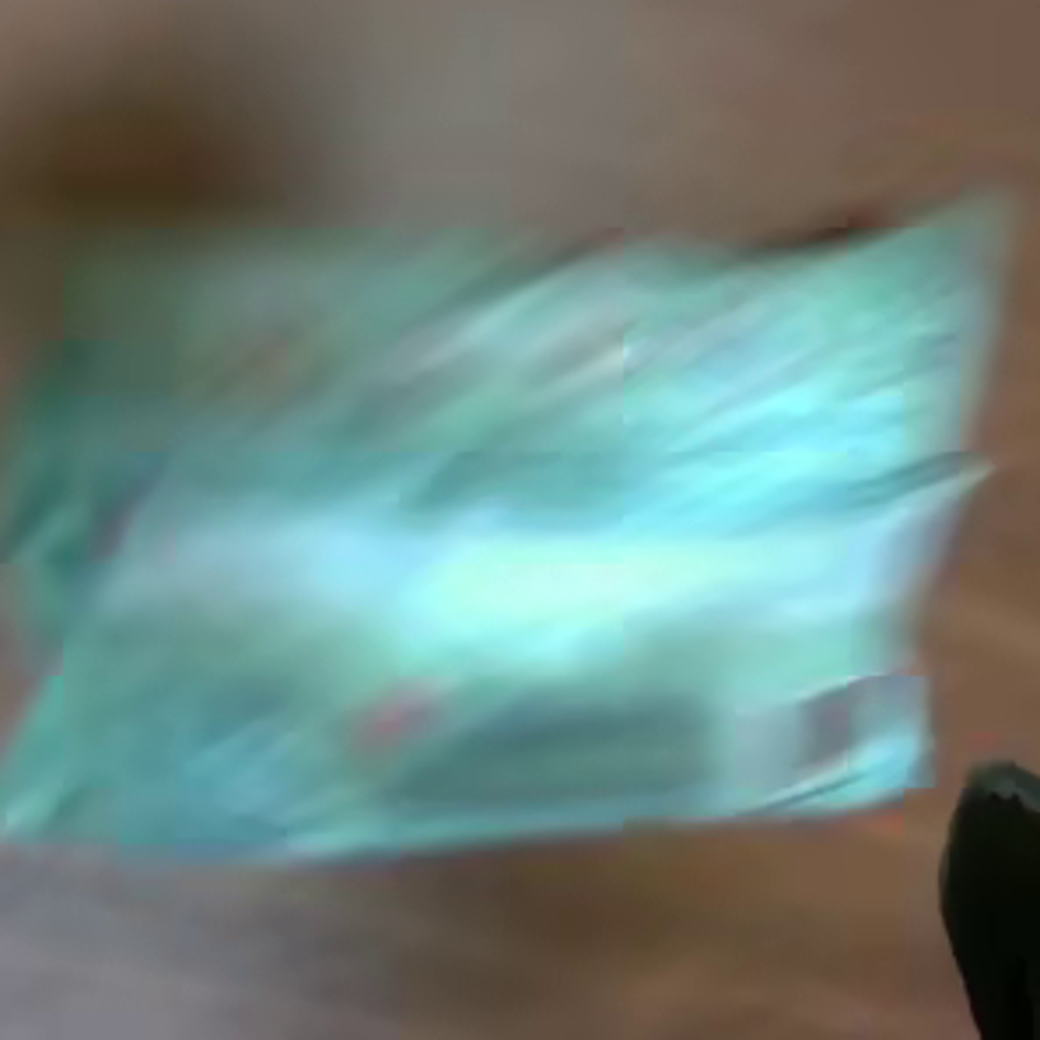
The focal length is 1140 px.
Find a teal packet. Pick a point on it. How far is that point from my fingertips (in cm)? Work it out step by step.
Where the fingertips would meet: pixel (385, 821), depth ~ 9.5 cm
Teal packet: pixel (474, 516), depth ~ 15.6 cm
Forward = object depth - fingertip depth = 15.6 - 9.5 = 6.1 cm
Right of the fingertips ~ 1.2 cm
Down from the fingertips ~ -1.9 cm
Total distance = sqrt(forward**2 + right**2 + down**2) = sqrt(6.1**2 + 1.2**2 + (-1.9)**2) = 6.5 cm
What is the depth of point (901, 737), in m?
0.174
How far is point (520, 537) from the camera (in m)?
0.158
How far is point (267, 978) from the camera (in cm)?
16.3
